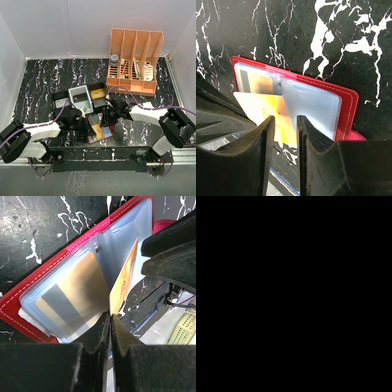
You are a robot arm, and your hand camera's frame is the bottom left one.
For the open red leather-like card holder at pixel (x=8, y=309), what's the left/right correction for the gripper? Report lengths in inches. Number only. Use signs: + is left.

2.3

